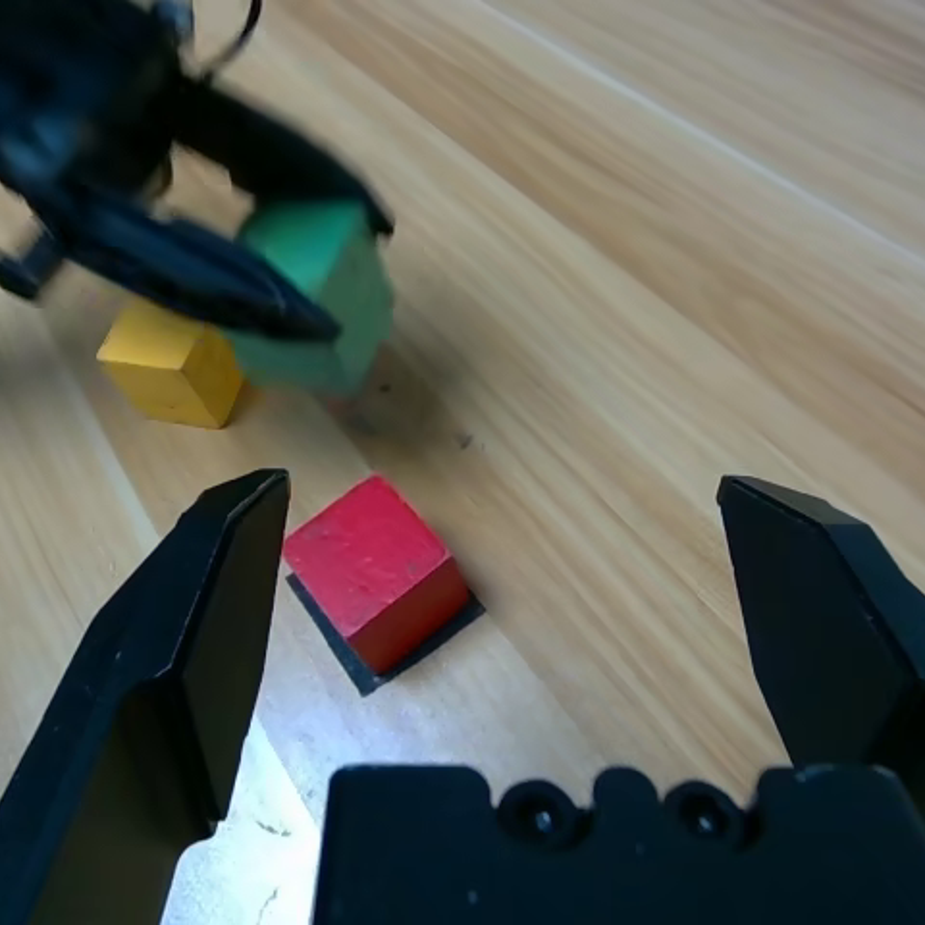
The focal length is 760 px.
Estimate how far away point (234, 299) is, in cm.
20.3
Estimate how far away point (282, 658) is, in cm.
25.7
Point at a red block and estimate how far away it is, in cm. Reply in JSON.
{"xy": [380, 571], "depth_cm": 22.8}
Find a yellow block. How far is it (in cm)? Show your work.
Location: (172, 363)
Opposite edges: (103, 342), (239, 396)
Size in pixels = √((239 - 103)² + (396 - 342)²) = 146 px
Physical size ≈ 5.5 cm
Distance = focal length × physical size / size in pixels = 760 × 5.5 / 146 = 28.6 cm
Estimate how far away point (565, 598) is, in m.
0.25
